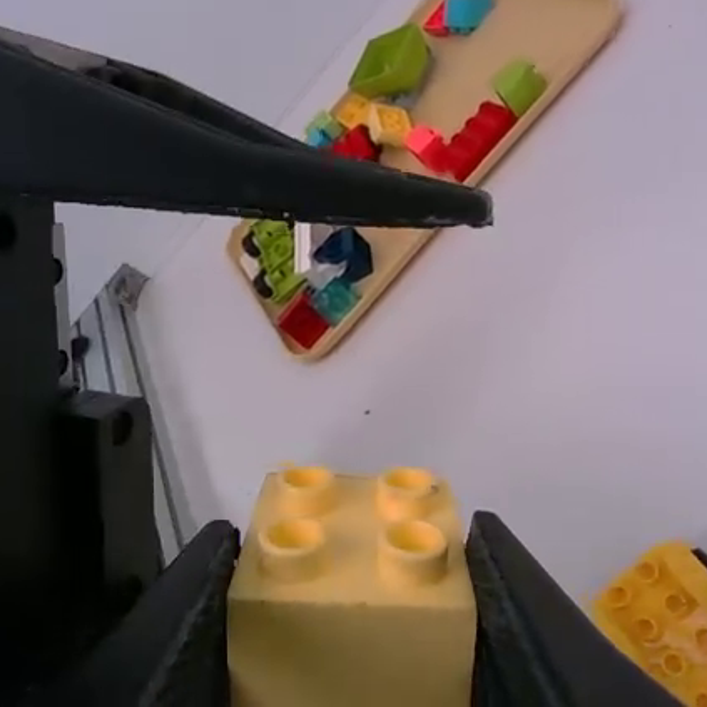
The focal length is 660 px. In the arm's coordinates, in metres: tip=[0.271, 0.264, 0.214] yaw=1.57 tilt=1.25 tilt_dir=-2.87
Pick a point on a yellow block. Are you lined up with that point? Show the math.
Yellow block: pixel (351, 574)
Going straight down, the gripper lands at: (354, 553)
Gap right in the picture ~ 0.004 m
Gap up in the picture ~ -0.006 m
Picture right, in the arm's axes = (cos(yaw), sin(yaw)) = (cos(1.57), sin(1.57)) = (0.001, 1.000)
Picture up, in the arm's axes = (-sin(yaw), cos(yaw)) = (-1.000, 0.001)
Move = gap right * picture right + gap up * picture up = 0.004 * (0.001, 1.000) + (-0.006) * (-1.000, 0.001) = (0.006, 0.004) m
New position = tip + move = (0.271, 0.264) + (0.006, 0.004) = (0.277, 0.268) m
Length of the move = sqrt(0.006**2 + 0.004**2) = 0.007 m
Lined up (within 0.02 m)? 0.007 < 0.02, so yes
